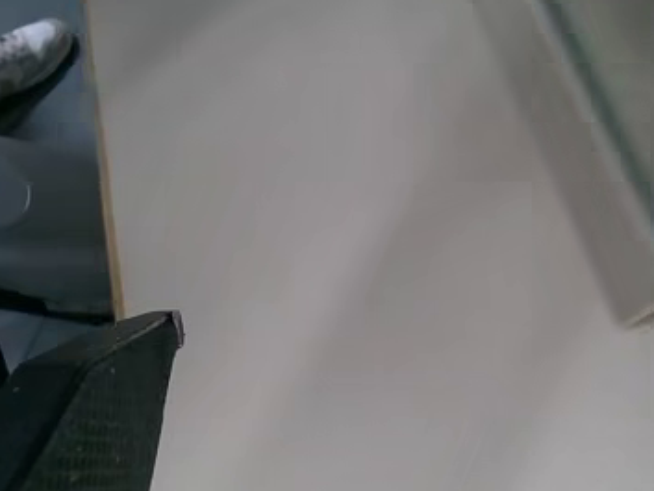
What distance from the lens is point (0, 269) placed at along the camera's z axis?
0.451 metres

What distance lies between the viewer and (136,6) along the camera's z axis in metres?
0.319

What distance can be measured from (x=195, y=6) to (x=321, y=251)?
0.427 ft

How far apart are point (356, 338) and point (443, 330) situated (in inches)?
1.09

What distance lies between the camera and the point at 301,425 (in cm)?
22.3

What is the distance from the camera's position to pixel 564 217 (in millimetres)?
231

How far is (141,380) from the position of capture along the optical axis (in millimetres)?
91

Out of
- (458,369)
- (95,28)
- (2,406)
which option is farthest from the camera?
(95,28)

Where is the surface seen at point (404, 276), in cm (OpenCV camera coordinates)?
(2.6, 1.0, 23.7)

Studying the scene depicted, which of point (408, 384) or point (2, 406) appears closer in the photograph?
point (2, 406)

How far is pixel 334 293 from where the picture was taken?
0.240 meters

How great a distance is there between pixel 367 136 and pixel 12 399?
0.664ft

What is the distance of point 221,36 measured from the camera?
0.302 m

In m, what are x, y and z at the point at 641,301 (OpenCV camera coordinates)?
(0.095, 0.017, 0.212)

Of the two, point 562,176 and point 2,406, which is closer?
point 2,406

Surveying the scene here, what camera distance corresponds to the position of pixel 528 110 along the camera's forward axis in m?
0.251

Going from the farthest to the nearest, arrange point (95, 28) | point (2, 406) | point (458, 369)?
point (95, 28), point (458, 369), point (2, 406)

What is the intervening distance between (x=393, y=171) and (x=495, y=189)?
3.6 cm

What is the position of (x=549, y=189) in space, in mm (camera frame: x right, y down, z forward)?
(74, -18, 237)

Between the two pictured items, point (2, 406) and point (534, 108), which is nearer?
point (2, 406)

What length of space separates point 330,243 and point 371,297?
0.98 inches

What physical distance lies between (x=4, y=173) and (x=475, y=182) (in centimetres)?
32.4

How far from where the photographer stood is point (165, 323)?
0.104 meters
